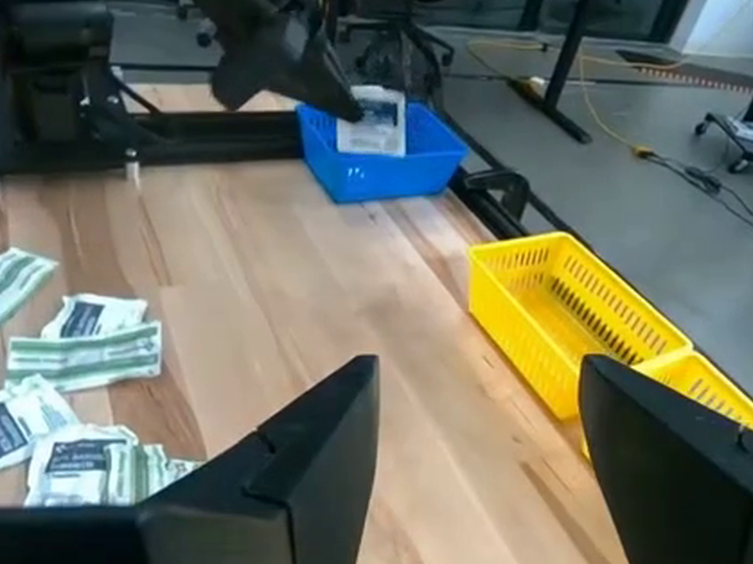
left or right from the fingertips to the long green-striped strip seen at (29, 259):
Left.
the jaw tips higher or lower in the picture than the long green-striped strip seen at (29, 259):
Lower.
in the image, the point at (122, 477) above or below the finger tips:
Below.
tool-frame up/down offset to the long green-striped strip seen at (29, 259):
Down 3.1 inches.
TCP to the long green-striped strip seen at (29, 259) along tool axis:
11.9 inches.
